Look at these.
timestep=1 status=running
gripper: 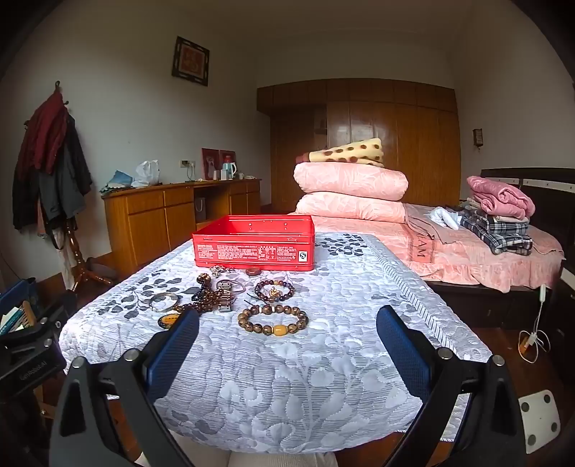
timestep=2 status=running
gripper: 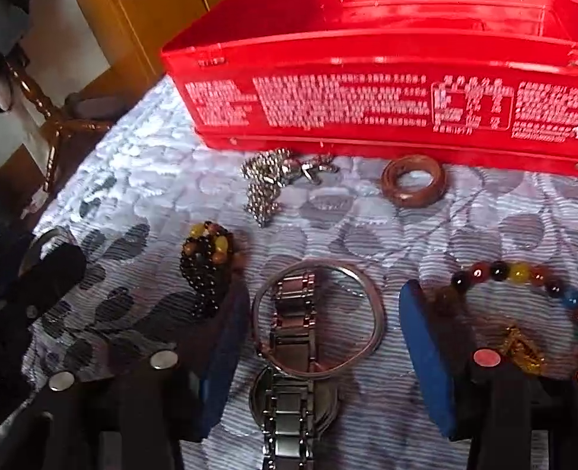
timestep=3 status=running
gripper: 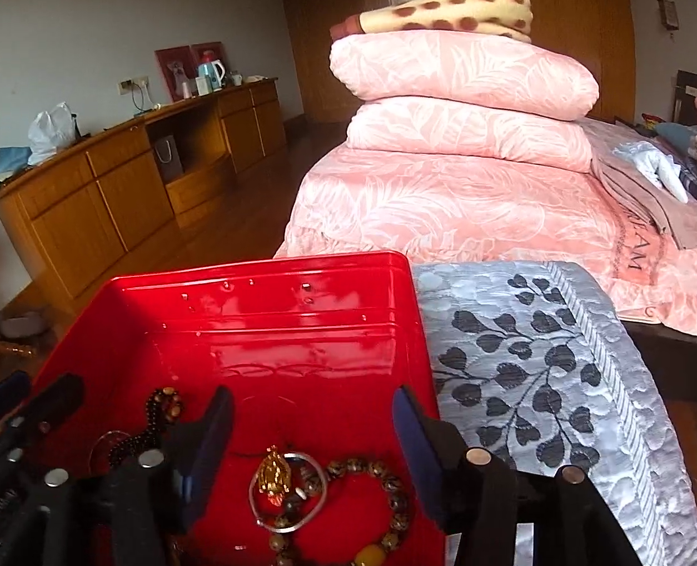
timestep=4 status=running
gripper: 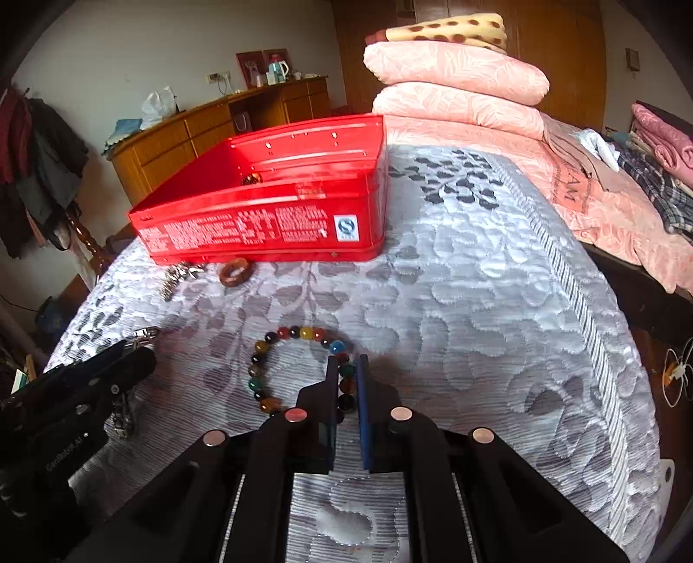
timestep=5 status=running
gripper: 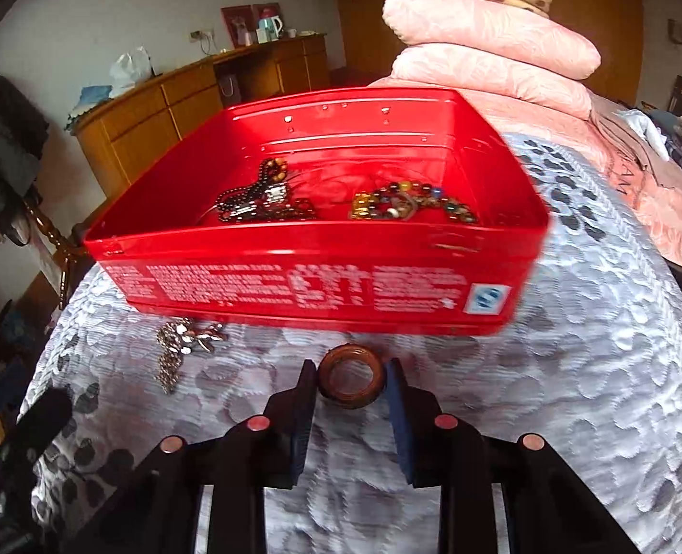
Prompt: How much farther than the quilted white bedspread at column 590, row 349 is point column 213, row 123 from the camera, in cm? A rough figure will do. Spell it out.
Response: Fourteen centimetres.

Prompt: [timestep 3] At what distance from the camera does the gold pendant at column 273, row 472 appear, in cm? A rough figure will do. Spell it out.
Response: Sixteen centimetres.

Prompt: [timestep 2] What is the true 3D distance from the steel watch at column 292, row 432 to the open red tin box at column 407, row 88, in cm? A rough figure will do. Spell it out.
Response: Thirteen centimetres.

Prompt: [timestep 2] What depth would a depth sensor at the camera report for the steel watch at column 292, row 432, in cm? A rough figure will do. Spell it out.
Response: Ten centimetres.

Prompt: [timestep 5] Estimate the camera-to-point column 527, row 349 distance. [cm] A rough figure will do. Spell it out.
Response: Twelve centimetres.

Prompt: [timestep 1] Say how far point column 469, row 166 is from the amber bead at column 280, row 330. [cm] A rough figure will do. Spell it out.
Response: Three hundred sixty-seven centimetres.

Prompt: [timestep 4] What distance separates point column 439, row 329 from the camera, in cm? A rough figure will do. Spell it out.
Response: Fifteen centimetres.

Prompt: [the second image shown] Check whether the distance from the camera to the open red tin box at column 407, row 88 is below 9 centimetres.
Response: No.

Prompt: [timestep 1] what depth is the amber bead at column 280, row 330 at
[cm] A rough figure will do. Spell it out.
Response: Twenty-three centimetres.

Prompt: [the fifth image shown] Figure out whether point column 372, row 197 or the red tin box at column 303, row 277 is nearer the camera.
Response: The red tin box at column 303, row 277.

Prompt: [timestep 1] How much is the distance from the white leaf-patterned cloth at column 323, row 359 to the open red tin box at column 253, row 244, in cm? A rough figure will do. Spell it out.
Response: Twenty-six centimetres.

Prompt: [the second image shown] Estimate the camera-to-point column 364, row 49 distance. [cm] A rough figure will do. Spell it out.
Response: Thirteen centimetres.

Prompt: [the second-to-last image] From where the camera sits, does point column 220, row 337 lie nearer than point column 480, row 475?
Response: No.

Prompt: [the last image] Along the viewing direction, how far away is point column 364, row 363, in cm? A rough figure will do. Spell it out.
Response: Thirteen centimetres.

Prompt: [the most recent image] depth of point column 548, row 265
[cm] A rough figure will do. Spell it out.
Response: Sixteen centimetres.

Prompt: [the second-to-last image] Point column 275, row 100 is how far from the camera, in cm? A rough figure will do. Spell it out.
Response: One hundred seventy-nine centimetres.

